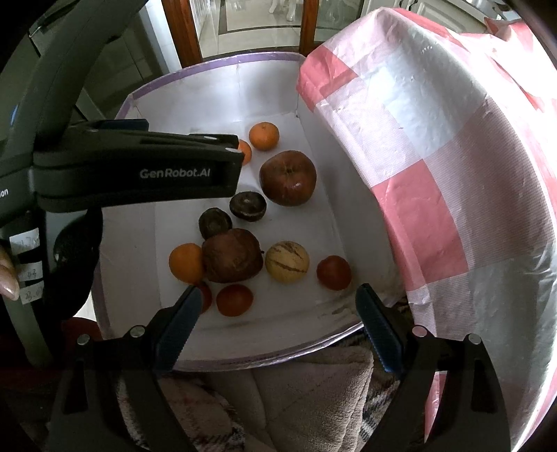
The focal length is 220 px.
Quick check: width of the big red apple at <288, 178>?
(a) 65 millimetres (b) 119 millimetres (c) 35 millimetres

a

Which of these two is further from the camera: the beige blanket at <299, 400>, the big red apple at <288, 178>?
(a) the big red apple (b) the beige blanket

a

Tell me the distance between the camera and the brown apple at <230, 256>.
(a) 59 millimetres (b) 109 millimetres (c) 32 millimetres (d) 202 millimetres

d

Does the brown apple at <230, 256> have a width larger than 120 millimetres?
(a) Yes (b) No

b

